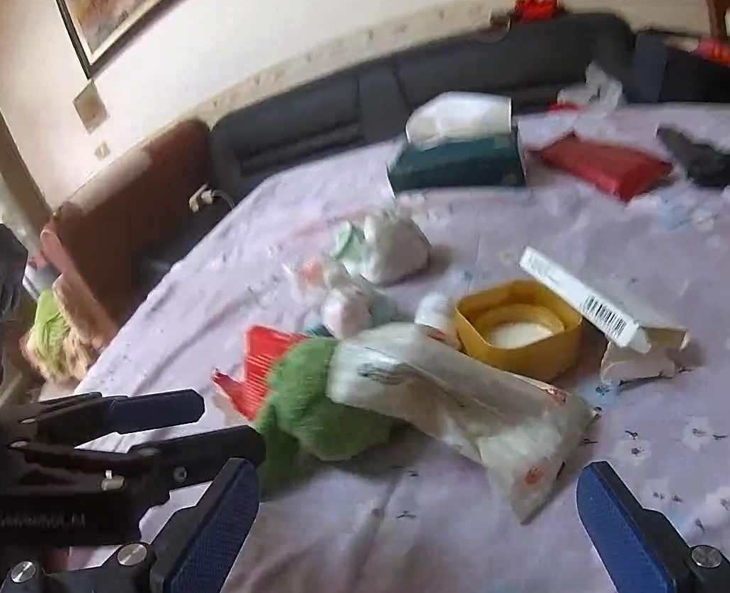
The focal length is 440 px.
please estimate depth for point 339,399 ~19.3cm
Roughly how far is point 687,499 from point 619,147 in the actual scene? ~38.8cm
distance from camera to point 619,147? ~39.7cm
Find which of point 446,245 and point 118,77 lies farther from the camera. Point 118,77
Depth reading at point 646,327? ~18.9cm
